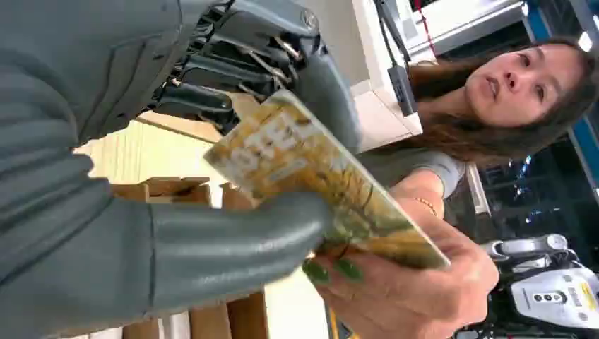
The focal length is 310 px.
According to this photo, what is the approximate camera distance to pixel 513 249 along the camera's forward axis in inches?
64.14

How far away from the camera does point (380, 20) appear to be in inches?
17.07

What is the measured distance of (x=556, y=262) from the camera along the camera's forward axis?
155.5 cm
